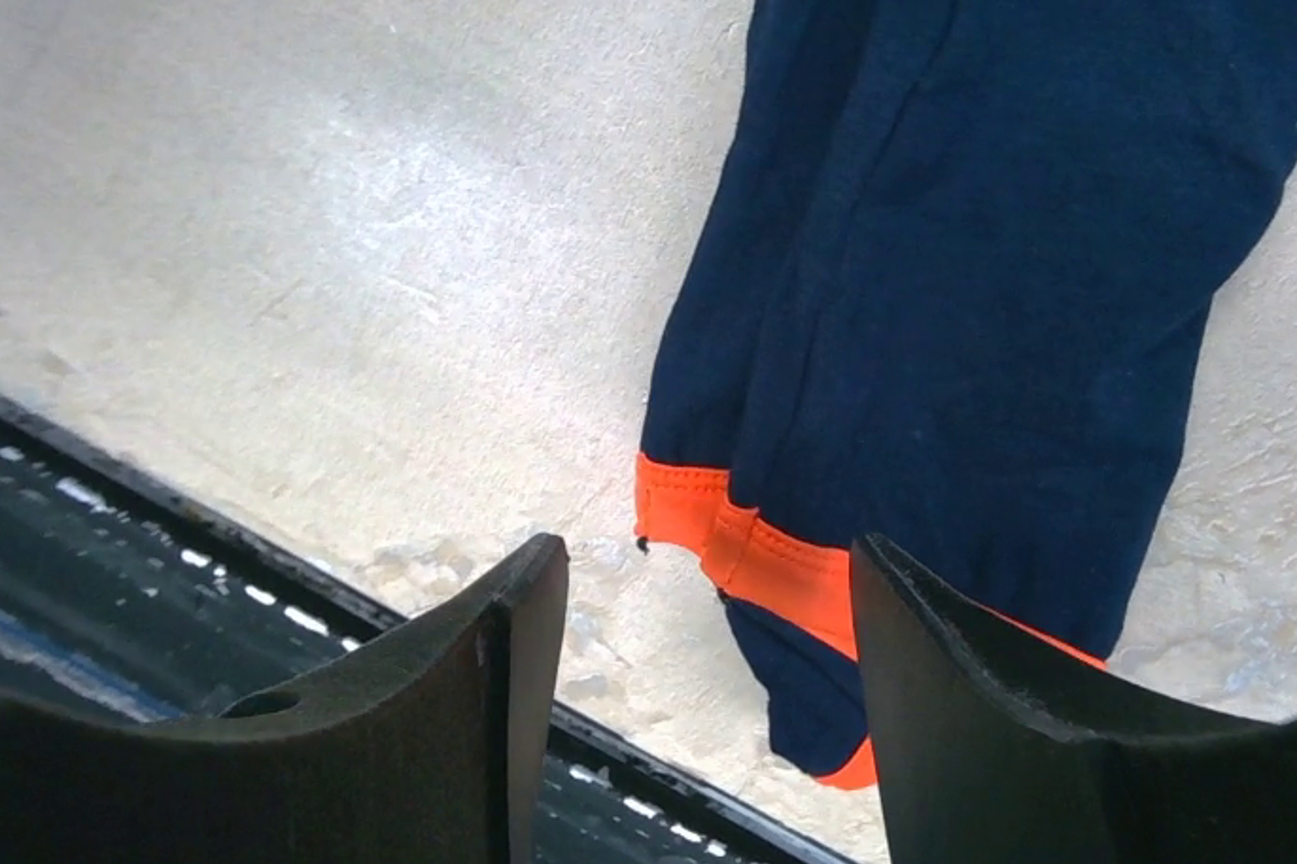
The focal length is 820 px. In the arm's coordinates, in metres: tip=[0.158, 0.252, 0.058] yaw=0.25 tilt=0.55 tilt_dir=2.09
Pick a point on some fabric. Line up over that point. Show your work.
Fabric: at (1010, 161)
Going straight down, the gripper lands at: (726, 503)
Gap right in the picture ≈ 0.049 m
Gap up in the picture ≈ 0.067 m
Picture right, in the arm's axes = (cos(yaw), sin(yaw)) = (cos(0.25), sin(0.25)) = (0.969, 0.247)
Picture up, in the arm's axes = (-sin(yaw), cos(yaw)) = (-0.247, 0.969)
Move = gap right · picture right + gap up · picture up = 0.049 · (0.969, 0.247) + 0.067 · (-0.247, 0.969) = (0.031, 0.077) m
Goal = tip + move = (0.158, 0.252) + (0.031, 0.077) = (0.189, 0.329) m
Distance to move = √(0.031² + 0.077²) = 0.083 m
Lined up before moving (within 0.02 m)? 0.083 ≥ 0.02, so no
